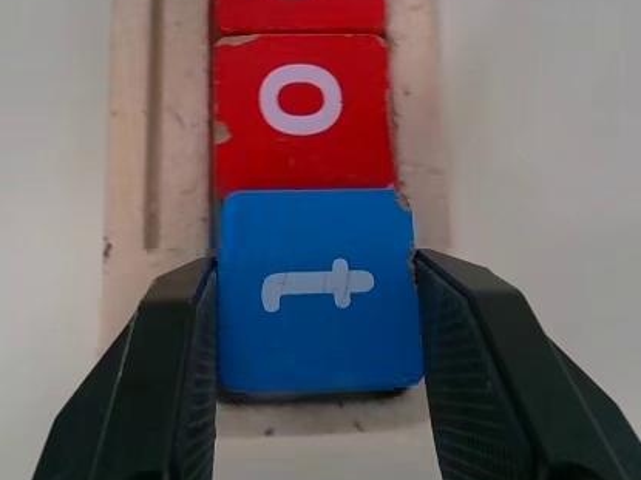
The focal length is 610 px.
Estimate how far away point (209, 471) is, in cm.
8.1
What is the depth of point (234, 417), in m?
0.10
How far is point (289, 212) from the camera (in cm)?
9.5
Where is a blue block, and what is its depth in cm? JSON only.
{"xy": [317, 286], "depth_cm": 9.3}
